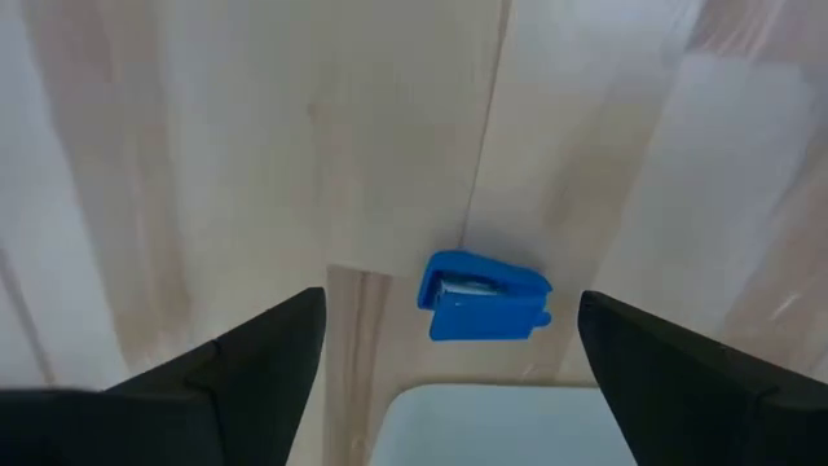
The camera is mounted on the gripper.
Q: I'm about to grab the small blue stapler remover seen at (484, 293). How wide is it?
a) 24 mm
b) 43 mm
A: a
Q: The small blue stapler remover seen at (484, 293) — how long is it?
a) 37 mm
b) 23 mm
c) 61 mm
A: a
